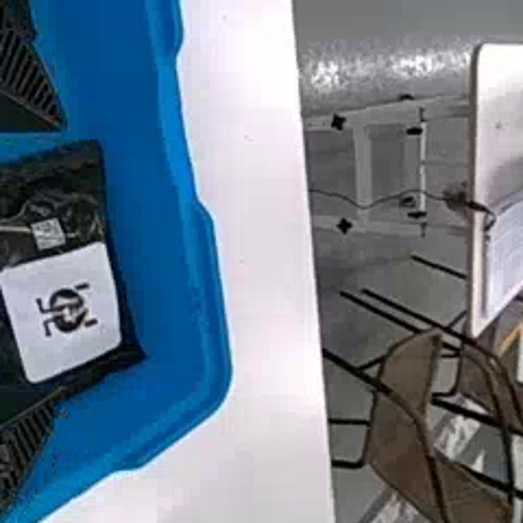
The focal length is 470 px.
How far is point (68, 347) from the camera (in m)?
0.261
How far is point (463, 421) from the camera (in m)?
3.403
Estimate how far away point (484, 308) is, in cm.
103.1
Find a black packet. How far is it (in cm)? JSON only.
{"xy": [18, 212], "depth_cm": 23.1}
